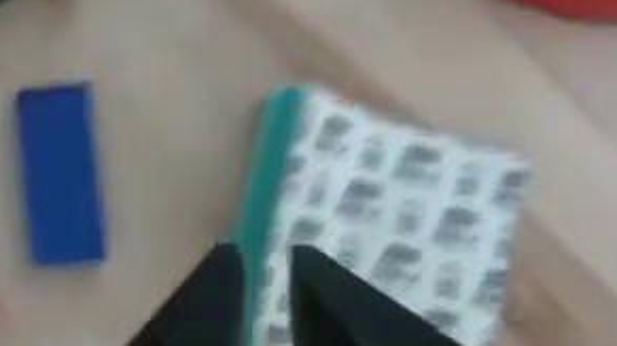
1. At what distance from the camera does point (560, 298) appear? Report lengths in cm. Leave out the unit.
21.1
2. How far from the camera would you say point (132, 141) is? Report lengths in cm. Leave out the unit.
19.0
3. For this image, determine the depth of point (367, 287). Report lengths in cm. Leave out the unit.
9.0
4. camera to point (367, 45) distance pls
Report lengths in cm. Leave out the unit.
20.6
